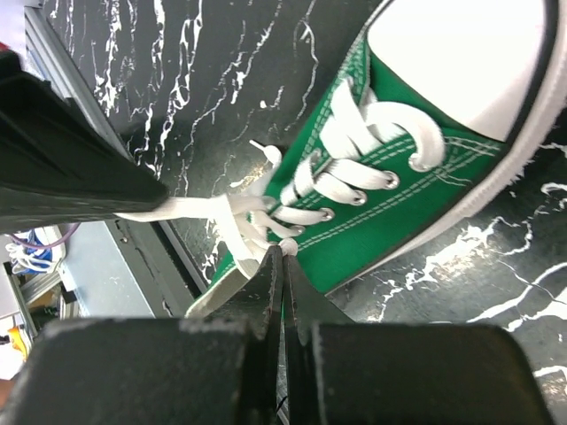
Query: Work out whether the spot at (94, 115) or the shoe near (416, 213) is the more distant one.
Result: spot at (94, 115)
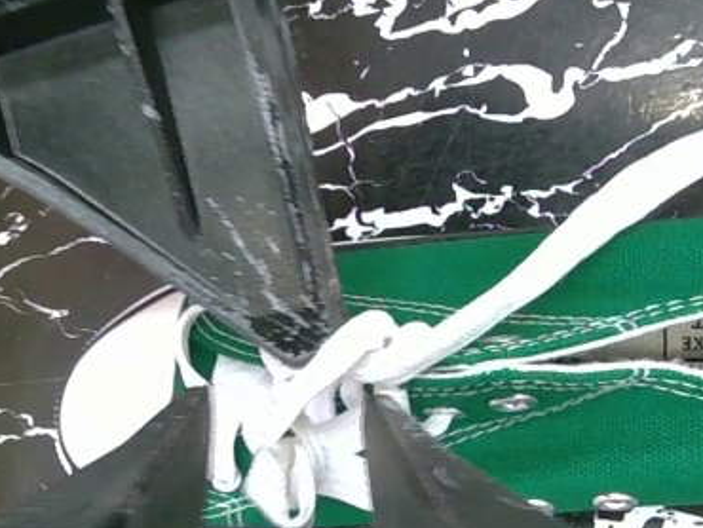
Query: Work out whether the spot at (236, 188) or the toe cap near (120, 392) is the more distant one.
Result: toe cap near (120, 392)
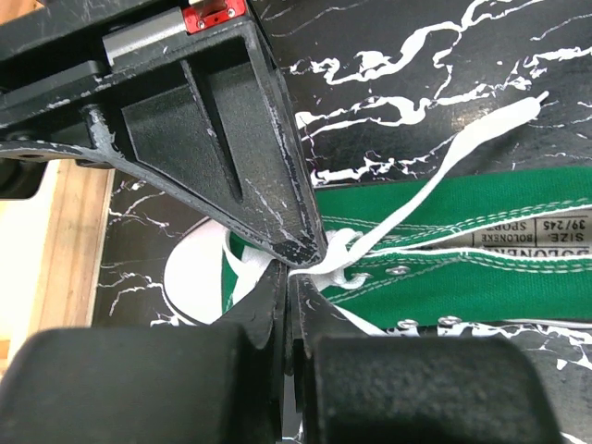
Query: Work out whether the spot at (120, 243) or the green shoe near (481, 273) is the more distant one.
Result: spot at (120, 243)
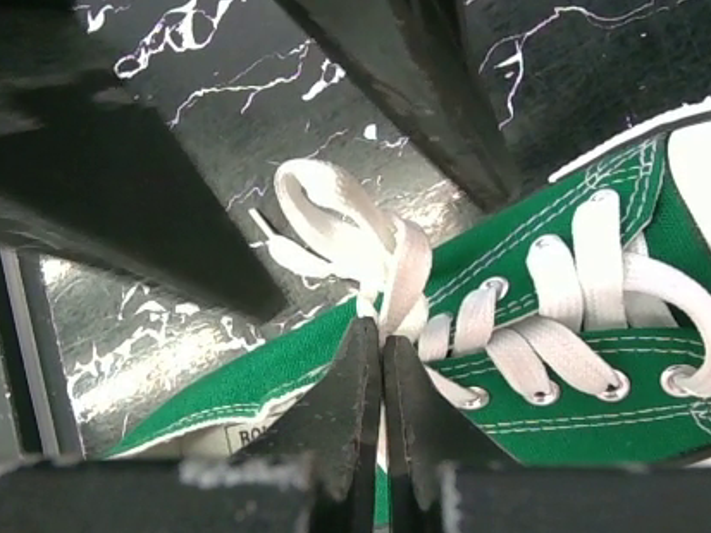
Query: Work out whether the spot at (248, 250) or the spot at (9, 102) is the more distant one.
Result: spot at (248, 250)
